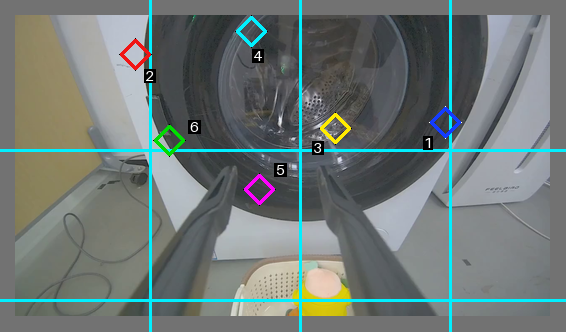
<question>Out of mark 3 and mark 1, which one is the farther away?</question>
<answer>mark 3</answer>
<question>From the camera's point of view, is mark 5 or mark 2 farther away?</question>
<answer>mark 5</answer>
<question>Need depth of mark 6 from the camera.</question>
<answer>about 33.0 cm</answer>
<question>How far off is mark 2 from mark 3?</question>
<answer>about 35.9 cm</answer>
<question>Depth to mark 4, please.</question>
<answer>about 29.7 cm</answer>
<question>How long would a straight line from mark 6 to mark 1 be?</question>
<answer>about 44.7 cm</answer>
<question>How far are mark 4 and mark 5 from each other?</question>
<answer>about 26.6 cm</answer>
